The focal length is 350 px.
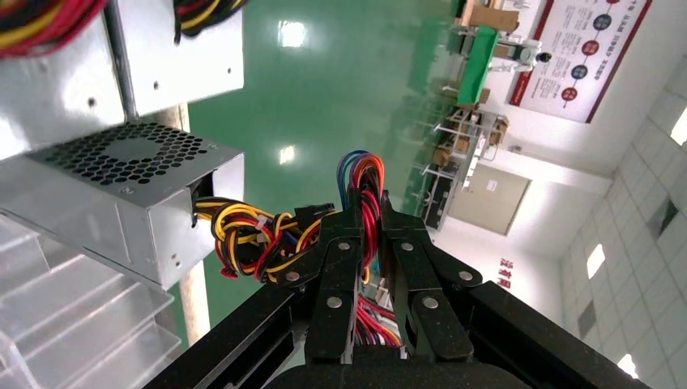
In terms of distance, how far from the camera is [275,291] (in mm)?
97

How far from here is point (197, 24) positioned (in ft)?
0.693

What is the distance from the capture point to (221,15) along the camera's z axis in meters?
0.226

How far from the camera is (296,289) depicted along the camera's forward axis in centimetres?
9.8
